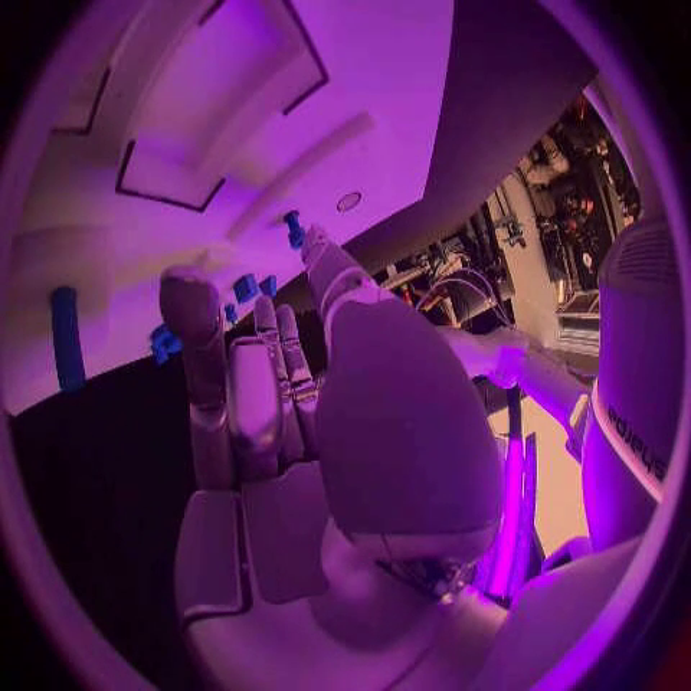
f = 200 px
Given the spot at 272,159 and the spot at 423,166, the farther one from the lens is the spot at 423,166.
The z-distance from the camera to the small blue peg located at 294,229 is 0.12 meters.
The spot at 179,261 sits 0.10 meters from the camera.
